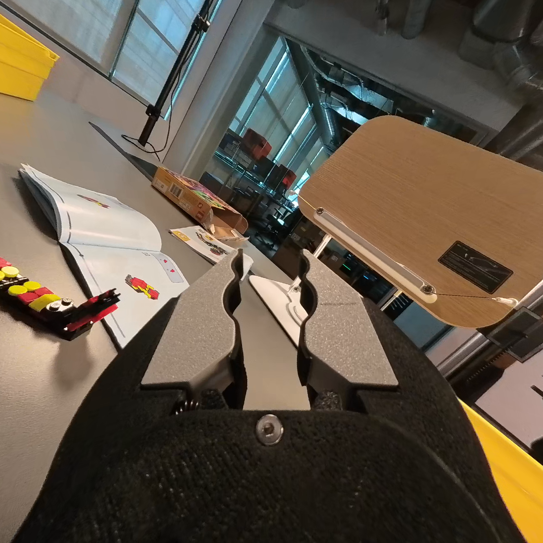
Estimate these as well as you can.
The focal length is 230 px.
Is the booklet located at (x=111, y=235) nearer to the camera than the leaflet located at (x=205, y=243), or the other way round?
The closer one is the booklet.
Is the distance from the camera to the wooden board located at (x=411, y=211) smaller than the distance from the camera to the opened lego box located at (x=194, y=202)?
yes
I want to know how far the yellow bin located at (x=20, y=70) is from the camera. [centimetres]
It's about 39.9 cm away.
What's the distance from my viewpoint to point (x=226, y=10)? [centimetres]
Its depth is about 272.7 cm.
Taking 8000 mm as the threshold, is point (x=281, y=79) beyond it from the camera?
no
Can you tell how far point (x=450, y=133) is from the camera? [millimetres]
I'd say 3110 mm.
